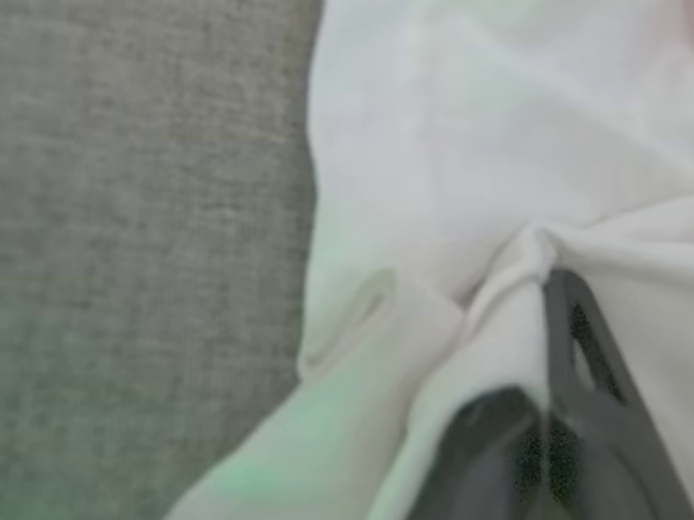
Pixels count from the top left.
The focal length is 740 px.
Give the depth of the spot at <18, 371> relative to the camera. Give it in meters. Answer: The spot at <18, 371> sits about 0.083 m away.
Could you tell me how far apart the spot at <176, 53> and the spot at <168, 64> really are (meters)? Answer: Somewhere around 0.002 m.
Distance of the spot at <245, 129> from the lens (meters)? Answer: Estimated at 0.095 m.
